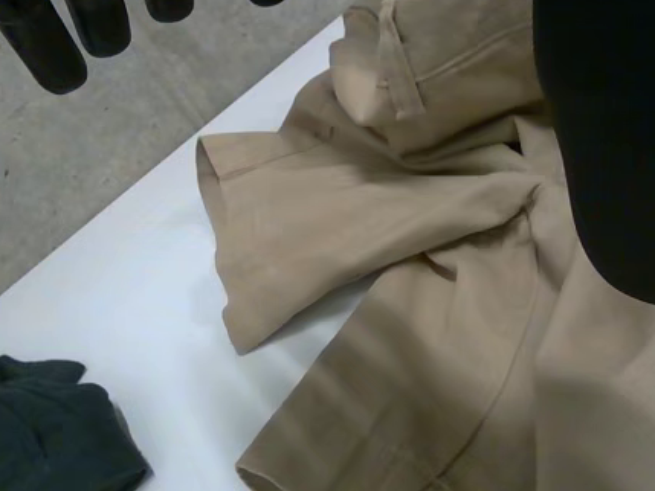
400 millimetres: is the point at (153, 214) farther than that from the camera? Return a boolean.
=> True
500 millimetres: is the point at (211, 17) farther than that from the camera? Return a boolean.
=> True
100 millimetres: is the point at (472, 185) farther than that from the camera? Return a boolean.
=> True
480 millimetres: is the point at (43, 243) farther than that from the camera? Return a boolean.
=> True
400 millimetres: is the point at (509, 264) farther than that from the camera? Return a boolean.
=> False
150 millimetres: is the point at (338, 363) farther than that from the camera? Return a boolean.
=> True
